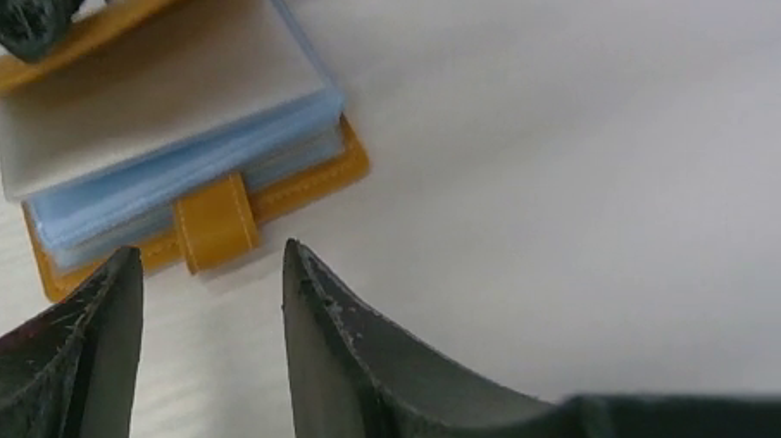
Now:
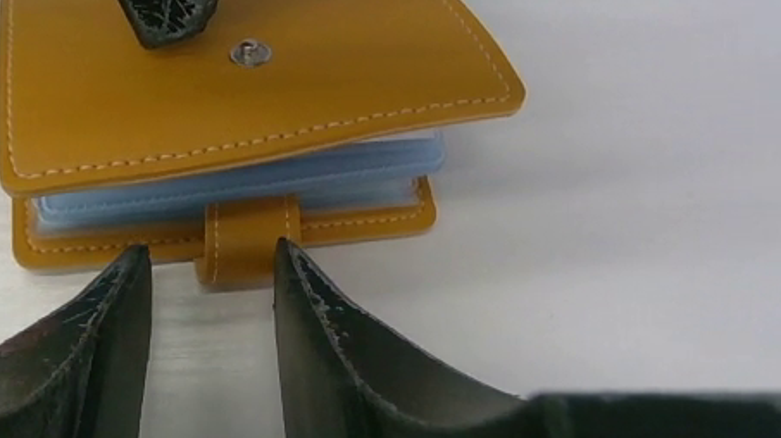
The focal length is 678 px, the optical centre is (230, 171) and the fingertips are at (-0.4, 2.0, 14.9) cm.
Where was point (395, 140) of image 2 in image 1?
[294, 98]
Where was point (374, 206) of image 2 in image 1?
[311, 164]
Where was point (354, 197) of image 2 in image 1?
[290, 161]
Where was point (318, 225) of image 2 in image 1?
[271, 198]
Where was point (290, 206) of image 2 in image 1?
[236, 183]
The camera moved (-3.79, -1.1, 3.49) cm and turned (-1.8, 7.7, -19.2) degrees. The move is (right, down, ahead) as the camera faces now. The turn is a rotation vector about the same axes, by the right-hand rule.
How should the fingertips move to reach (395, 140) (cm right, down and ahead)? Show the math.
Same point in image 1: (294, 98)
Lens distortion: small
Corrected for the turn = (294, 98) rotated by (1.8, -7.7, 19.2) degrees = (228, 87)
Disparity in x = 228 - 395 = -167 px
Pixels from centre = 228 - 230 = -2 px
Depth = (focal length × move right - pixels from centre × move ahead) / disparity = (678 × (-3.79) - (-2) × 3.49) / (-167) = (-2569.62 - (-6.98)) / (-167) = -2562.64 / (-167) = 15.3 cm
Right of the camera = (x - centre x) × depth / focal length = (395 - 230) × 15.3 / 678 = 3.7 cm
Down from the camera = (y - centre y) × depth / focal length = (140 - 171) × 15.3 / 678 = -0.7 cm
Offset = (right, down, depth) - fingertips = (3.7, -0.7, 15.3) - (-0.4, 2.0, 14.9) = (4.1, -2.7, 0.4) cm
Between the fingers? no
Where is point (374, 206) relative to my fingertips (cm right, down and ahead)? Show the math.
Same point in image 1: (311, 164)
Lens distortion: small
Corrected for the turn = (311, 164) rotated by (1.8, -7.7, 19.2) degrees = (223, 155)
Disparity in x = 223 - 374 = -151 px
Pixels from centre = 223 - 230 = -7 px
Depth = (focal length × move right - pixels from centre × move ahead) / disparity = (678 × (-3.79) - (-7) × 3.49) / (-151) = (-2569.62 - (-24.43)) / (-151) = -2545.19 / (-151) = 16.9 cm
Right of the camera = (x - centre x) × depth / focal length = (374 - 230) × 16.9 / 678 = 3.6 cm
Down from the camera = (y - centre y) × depth / focal length = (206 - 171) × 16.9 / 678 = 0.9 cm
Offset = (right, down, depth) - fingertips = (3.6, 0.9, 16.9) - (-0.4, 2.0, 14.9) = (4.0, -1.1, 2.0) cm
Between the fingers? no
